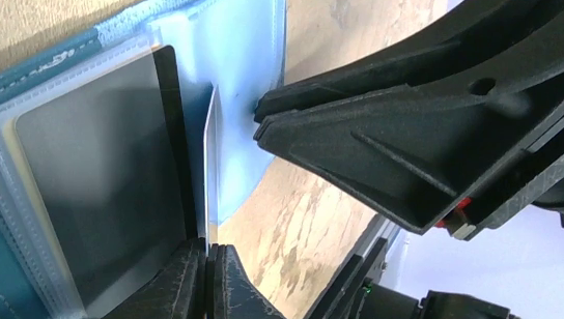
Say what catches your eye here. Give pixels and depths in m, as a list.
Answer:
- thin card (209, 165): 0.159 m

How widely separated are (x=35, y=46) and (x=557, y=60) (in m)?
0.158

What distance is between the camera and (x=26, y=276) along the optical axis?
0.350 ft

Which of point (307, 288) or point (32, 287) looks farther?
point (307, 288)

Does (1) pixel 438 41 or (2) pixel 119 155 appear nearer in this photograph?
(2) pixel 119 155

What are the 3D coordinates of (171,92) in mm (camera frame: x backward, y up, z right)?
(-137, 21, -35)

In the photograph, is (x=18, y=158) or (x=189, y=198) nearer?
(x=18, y=158)

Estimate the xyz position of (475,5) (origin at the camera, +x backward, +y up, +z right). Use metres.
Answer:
(-0.195, 0.063, 0.079)

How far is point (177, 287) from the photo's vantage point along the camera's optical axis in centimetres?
9.7

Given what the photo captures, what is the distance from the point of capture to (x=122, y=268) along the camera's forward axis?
138mm

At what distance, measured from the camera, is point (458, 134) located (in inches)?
7.19

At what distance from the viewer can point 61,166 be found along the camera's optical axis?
10.7 cm

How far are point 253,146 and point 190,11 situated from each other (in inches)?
2.98

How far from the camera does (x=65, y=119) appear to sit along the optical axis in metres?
0.105

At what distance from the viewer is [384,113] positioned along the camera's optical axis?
0.571 ft

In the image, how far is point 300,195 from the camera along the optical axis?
0.295 metres

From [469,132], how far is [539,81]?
3.1cm

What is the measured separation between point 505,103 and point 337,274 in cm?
30.9
